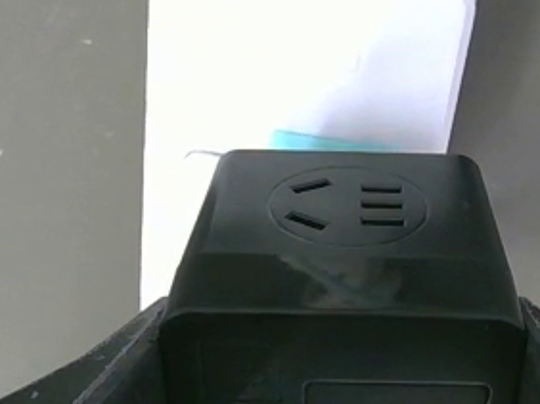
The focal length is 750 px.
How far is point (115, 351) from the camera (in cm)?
11.1
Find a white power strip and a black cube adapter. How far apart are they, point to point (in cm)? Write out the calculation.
White power strip: pixel (282, 43), depth ≈ 18.3 cm
Black cube adapter: pixel (341, 330), depth ≈ 11.7 cm
Difference in the image plane ≈ 6.2 cm
Depth difference = 18.3 - 11.7 = 6.6 cm
Distance = √(difference in the image plane² + depth difference²) = √(6.2² + 6.6²) = 9.1 cm
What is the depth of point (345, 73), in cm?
18.5
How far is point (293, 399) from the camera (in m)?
0.122
